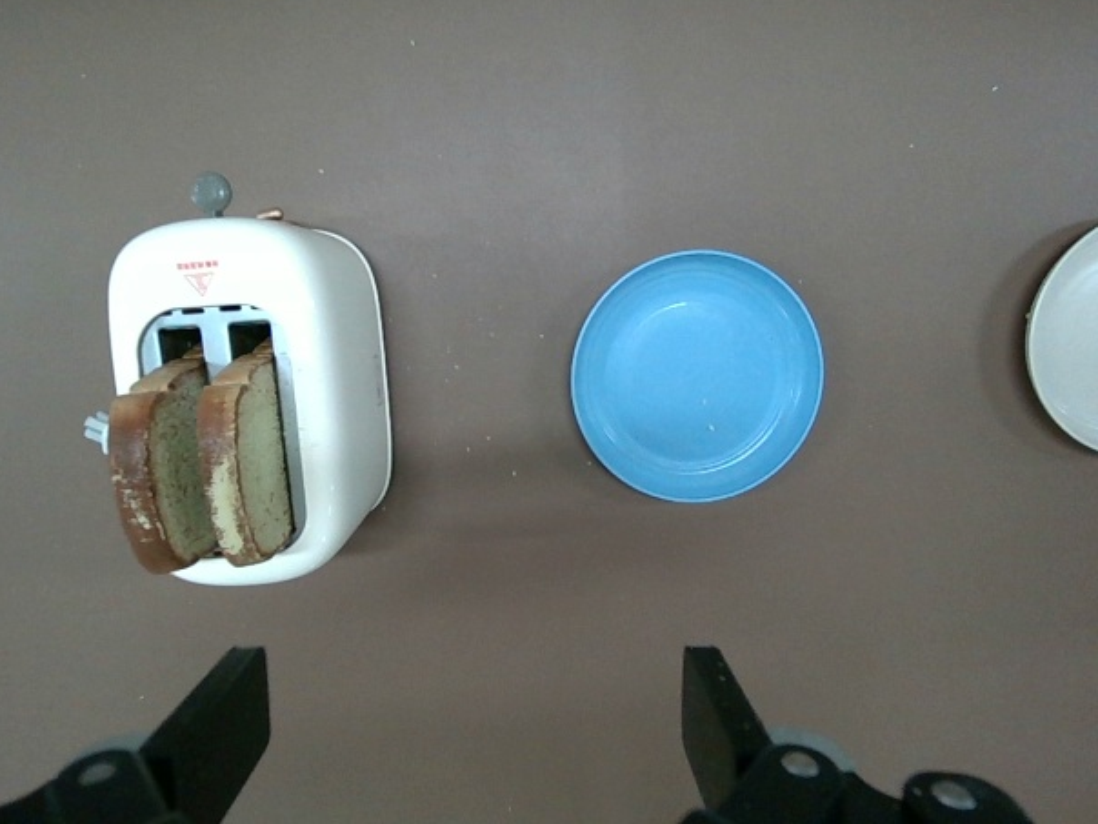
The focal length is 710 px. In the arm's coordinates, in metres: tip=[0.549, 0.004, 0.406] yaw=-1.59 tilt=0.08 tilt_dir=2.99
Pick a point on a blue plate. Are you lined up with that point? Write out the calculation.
Blue plate: pixel (700, 351)
Spot straight below the gripper: (515, 386)
Error right in the image: about 0.149 m
Error up in the image: about 0.027 m
Image right, in the arm's axes = (cos(yaw), sin(yaw)) = (cos(-1.59), sin(-1.59)) = (-0.019, -1.000)
Image up, in the arm's axes = (-sin(yaw), cos(yaw)) = (1.000, -0.019)
Move = error right * image right + error up * image up = 0.149 * (-0.019, -1.000) + 0.027 * (1.000, -0.019) = (0.024, -0.150) m
New position = tip + move = (0.549, 0.004) + (0.024, -0.150) = (0.573, -0.146) m
Distance to move = sqrt(0.024^2 + (-0.150)^2) = 0.152 m
Lined up (within 0.02 m)? 0.152 >= 0.02, so no
